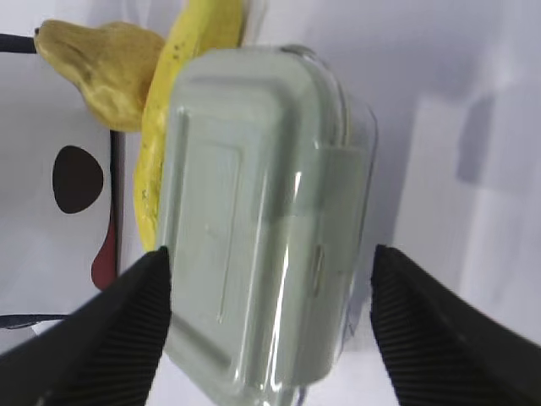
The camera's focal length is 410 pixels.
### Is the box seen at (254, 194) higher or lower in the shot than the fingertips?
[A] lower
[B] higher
B

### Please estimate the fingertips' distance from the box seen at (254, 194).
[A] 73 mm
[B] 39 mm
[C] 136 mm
B

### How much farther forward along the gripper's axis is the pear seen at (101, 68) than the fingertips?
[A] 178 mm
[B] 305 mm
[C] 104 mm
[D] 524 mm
A

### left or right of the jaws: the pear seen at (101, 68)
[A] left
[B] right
A

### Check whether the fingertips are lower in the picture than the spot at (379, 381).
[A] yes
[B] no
B

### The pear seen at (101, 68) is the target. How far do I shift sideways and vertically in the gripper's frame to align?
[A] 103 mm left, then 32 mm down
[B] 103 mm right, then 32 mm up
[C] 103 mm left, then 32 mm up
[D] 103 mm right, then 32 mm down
C

